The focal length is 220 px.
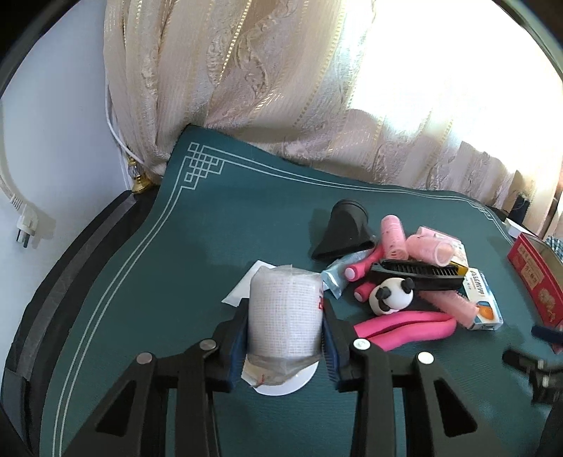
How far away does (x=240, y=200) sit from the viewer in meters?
0.34

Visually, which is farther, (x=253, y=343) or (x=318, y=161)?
(x=318, y=161)

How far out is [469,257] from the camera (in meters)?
0.25

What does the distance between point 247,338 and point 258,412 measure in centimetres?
7.3

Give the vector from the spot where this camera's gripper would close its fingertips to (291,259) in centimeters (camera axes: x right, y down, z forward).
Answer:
(0.8, -2.0, 11.0)

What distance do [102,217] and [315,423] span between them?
0.48 metres

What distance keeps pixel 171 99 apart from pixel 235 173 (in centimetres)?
18.4

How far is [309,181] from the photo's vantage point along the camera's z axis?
41.1cm

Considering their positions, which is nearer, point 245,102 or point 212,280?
point 212,280

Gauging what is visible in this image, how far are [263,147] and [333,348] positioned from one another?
0.40 metres

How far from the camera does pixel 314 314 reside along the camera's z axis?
0.317 feet

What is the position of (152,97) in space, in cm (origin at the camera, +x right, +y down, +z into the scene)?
(-18.3, -20.8, 20.4)

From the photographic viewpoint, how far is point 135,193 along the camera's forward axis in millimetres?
393

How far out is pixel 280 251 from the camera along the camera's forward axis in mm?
251

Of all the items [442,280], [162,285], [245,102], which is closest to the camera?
[442,280]

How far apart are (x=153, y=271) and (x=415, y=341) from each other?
283 mm

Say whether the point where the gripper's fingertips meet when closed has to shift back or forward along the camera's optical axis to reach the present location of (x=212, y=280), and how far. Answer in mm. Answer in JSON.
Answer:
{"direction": "forward", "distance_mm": 82}

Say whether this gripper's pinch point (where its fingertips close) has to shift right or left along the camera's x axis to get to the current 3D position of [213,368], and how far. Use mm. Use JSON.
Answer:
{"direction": "left", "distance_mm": 26}

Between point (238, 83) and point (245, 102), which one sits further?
point (245, 102)

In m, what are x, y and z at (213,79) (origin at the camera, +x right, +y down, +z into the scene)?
(-0.096, -0.225, 0.215)

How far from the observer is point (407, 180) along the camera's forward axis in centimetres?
42.3

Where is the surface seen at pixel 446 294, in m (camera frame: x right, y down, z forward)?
(0.163, 0.048, 0.170)

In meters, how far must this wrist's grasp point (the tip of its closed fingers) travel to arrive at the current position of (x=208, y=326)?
0.08

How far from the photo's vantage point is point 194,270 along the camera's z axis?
221mm

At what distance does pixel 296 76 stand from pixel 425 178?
0.36 metres

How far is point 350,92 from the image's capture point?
30.1 cm

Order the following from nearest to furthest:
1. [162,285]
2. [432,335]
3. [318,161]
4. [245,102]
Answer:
[432,335]
[162,285]
[245,102]
[318,161]
